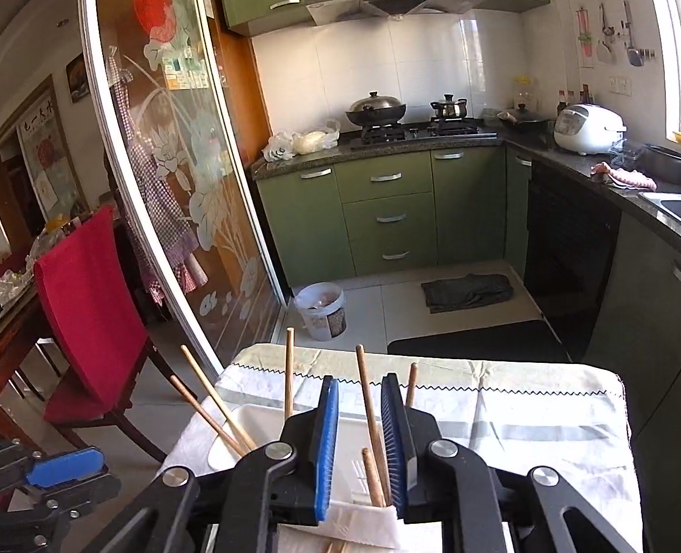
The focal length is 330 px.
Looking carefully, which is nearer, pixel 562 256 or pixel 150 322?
pixel 562 256

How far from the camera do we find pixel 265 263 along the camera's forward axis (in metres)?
1.724

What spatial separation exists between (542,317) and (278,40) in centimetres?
214.9

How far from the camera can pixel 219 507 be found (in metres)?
0.061

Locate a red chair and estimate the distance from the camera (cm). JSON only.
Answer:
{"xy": [88, 318], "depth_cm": 82.6}

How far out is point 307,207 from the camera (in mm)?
1665

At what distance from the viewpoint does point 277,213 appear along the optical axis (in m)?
1.686

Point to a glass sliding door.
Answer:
(168, 194)

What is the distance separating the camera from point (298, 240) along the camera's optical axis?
177.1cm

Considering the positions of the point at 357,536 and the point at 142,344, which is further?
the point at 142,344

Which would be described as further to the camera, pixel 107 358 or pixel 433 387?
pixel 107 358

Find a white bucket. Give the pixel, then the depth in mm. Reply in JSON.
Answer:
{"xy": [322, 310], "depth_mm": 1520}

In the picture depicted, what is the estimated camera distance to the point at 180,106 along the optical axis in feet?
3.244

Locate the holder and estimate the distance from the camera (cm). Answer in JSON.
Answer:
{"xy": [245, 426], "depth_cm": 24.2}

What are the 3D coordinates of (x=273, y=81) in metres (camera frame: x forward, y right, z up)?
(1.800, -0.427, 1.229)

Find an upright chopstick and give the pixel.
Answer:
[369, 409]

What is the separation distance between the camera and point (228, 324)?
120.0 cm

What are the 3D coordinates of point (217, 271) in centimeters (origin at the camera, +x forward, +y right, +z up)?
(118.1, -45.8, 2.5)

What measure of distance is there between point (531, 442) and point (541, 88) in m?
2.084

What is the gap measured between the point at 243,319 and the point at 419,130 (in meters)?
1.321

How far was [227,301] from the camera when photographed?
1.224 meters

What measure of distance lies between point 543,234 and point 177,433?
5.929 feet
